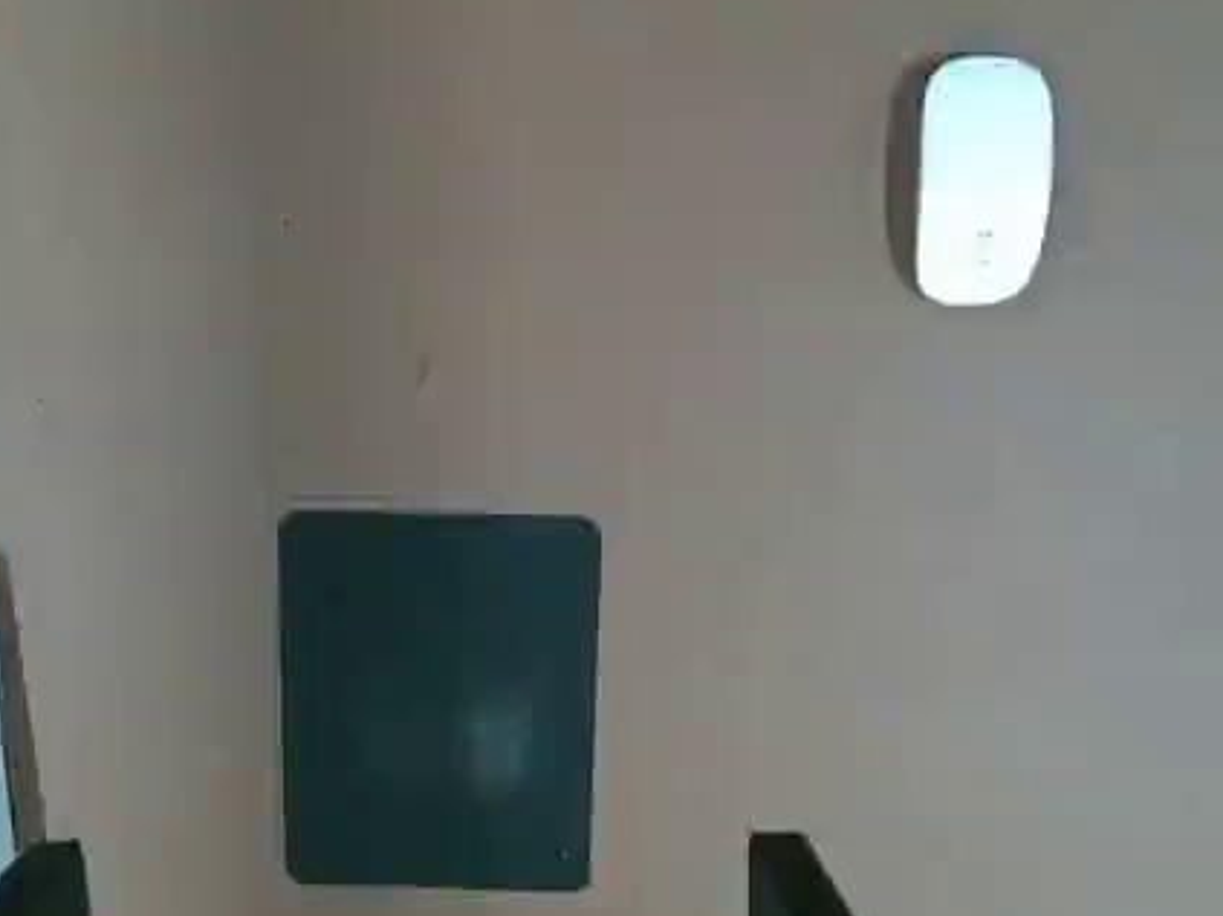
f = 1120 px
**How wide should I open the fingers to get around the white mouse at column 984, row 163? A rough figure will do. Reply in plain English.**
The white mouse at column 984, row 163 measures 0.06 meters across.

